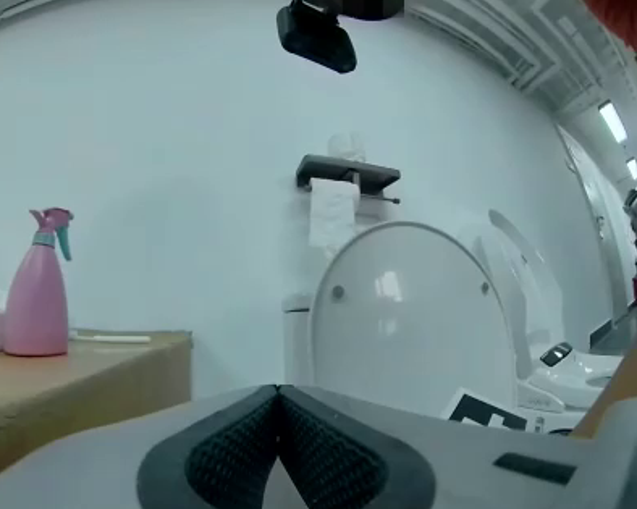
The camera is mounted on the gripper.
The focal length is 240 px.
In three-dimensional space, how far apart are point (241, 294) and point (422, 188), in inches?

28.9 inches

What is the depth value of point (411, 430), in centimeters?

6.9 centimeters

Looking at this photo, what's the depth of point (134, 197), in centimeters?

52.0 centimeters

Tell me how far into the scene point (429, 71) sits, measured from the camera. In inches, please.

49.1 inches

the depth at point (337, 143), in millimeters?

677 millimeters

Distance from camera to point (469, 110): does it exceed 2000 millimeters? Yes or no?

no

